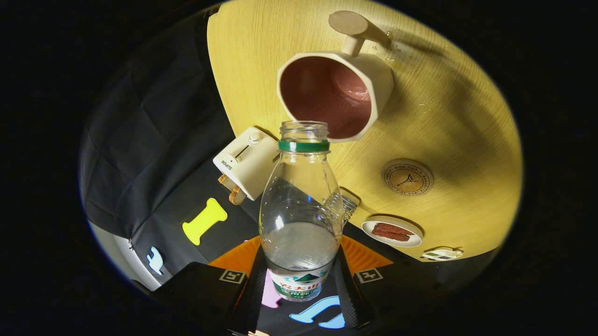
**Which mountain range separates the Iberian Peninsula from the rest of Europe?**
The Pyrenees separate the Iberian Peninsula from the rest of Europe.

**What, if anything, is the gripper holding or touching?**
A clear plastic bottle.

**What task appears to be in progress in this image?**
The robot appears to be moving a bottle near a mug, possibly in order to pour from it.

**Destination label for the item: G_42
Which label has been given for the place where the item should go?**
The item should go to the place labelled G_42.

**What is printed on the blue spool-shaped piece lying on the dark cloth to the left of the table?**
The spool-shaped piece is yellow, with no visible print.

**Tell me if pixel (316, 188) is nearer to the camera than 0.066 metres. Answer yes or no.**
no

